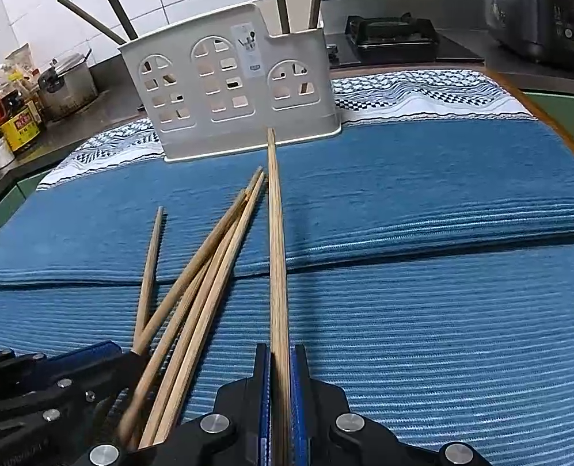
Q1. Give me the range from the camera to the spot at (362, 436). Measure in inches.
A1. 2.8 in

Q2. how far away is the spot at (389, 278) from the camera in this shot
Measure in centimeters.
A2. 19.8 cm

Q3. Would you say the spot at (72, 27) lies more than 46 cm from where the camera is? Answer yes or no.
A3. yes

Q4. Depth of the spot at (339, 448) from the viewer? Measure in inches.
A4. 2.8 in

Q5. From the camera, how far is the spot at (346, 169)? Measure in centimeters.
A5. 28.3 cm

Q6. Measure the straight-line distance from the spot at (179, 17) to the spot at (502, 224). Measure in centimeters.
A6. 116.3 cm

